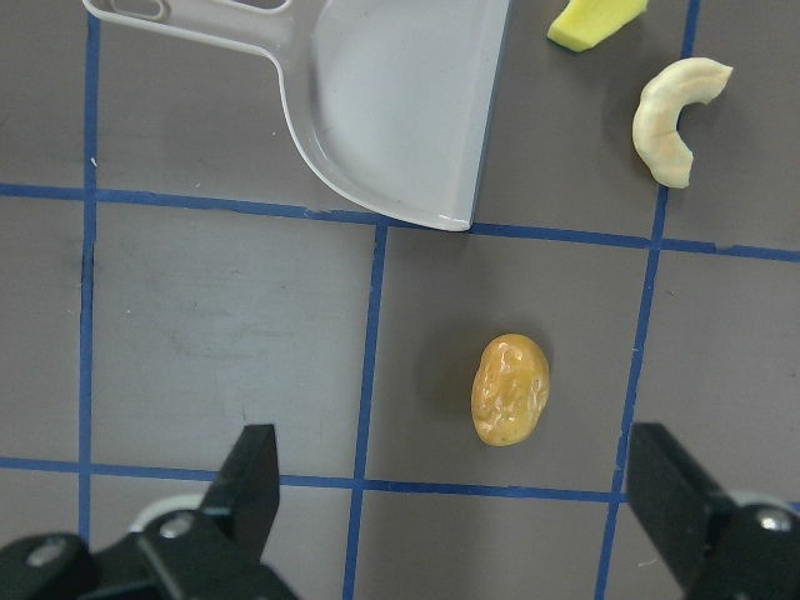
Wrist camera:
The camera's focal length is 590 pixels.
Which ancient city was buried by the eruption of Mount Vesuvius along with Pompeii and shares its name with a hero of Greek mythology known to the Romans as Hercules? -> The city was Herculaneum, which was buried in the eruption of 79 AD.
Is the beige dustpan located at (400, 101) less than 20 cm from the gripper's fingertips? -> No.
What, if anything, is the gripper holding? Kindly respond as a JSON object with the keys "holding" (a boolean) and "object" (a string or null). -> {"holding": false, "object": null}
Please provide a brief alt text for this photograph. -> A gripper is positioned above a grey surface marked with a blue grid, on which several small objects and a larger pale item are resting.
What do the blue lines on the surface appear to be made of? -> The blue lines appear to be made of strips of adhesive tape.
